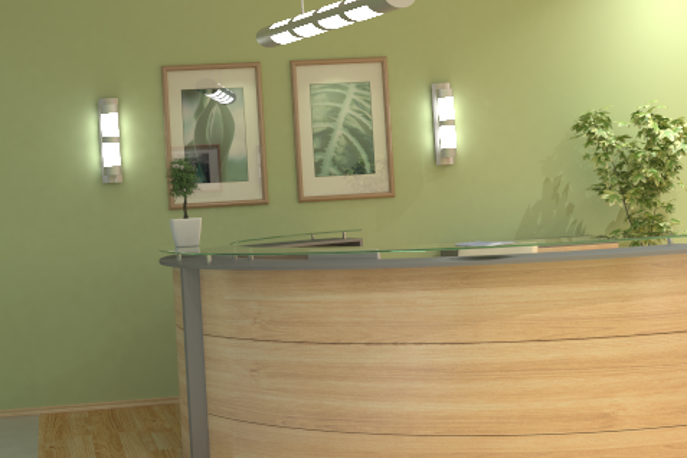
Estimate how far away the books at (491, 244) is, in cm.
540.8
